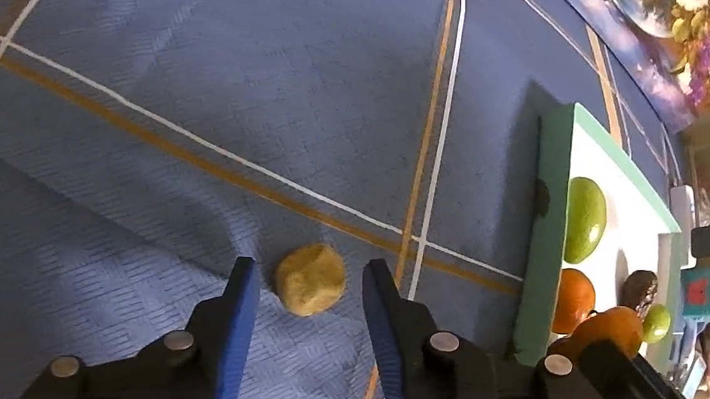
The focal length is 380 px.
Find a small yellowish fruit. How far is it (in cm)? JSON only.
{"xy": [309, 279], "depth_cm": 12.6}
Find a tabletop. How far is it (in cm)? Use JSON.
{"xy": [176, 39], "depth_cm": 14.4}
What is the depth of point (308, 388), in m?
0.13
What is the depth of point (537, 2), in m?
0.27
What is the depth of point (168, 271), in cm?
12.5
